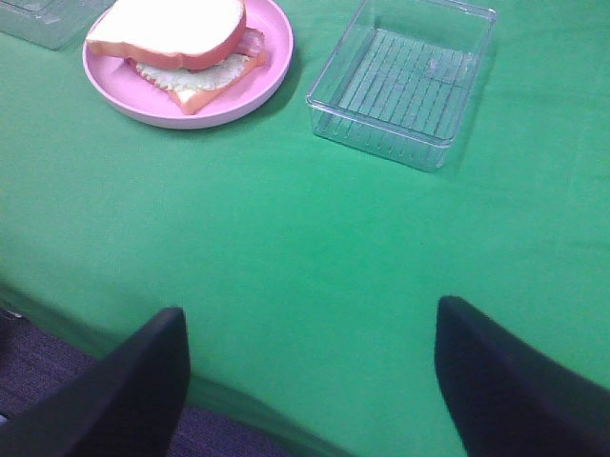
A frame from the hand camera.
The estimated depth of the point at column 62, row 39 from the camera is 50.5 centimetres.
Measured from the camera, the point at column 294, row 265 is 37.5 centimetres away.
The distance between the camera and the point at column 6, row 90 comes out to 46.7 centimetres.
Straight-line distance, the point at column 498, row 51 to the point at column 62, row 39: 45.8 centimetres.
